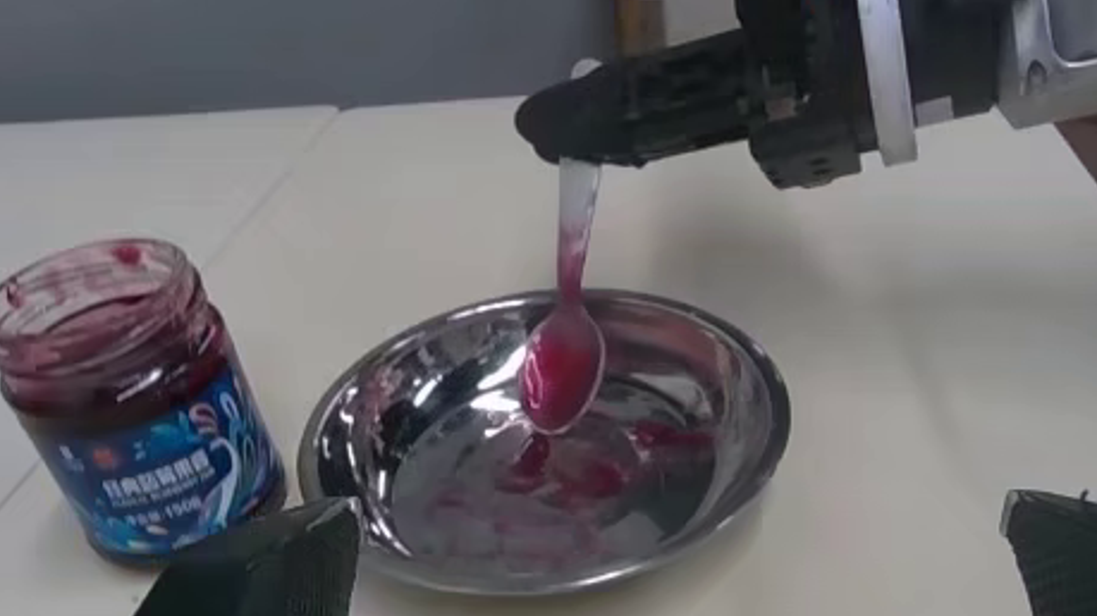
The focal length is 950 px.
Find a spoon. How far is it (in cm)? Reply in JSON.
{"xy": [565, 349], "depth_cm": 30.8}
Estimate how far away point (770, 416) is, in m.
0.27
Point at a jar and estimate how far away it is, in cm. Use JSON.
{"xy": [108, 342], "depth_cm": 23.3}
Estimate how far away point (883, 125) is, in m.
0.26
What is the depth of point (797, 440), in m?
0.29
